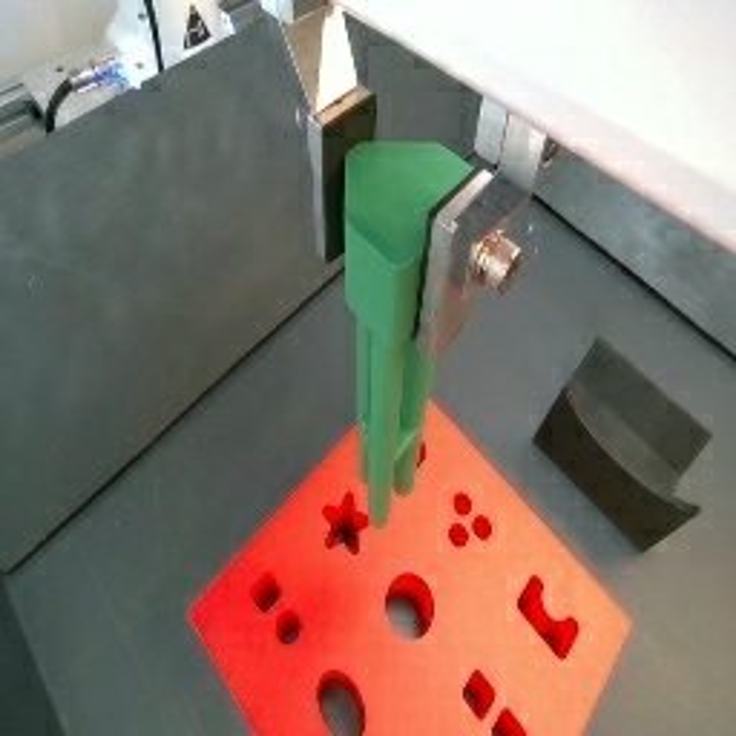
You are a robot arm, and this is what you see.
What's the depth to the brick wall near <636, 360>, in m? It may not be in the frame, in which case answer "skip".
skip
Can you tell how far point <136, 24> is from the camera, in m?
0.604 meters
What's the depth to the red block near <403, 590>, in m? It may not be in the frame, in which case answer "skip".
0.358 meters
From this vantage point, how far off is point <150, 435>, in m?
0.414 meters
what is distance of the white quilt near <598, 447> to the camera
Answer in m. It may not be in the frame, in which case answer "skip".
skip
